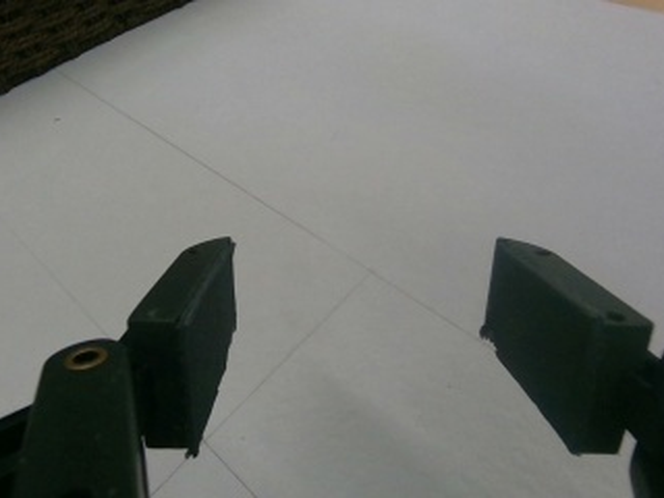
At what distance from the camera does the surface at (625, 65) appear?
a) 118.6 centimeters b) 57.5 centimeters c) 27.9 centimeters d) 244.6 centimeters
c) 27.9 centimeters
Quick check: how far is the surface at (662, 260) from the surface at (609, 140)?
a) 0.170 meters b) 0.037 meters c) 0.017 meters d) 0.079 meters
d) 0.079 meters
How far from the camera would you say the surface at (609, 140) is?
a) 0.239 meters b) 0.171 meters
a) 0.239 meters
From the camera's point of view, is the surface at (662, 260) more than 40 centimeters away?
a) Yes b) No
b) No
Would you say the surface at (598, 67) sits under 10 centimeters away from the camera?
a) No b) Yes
a) No
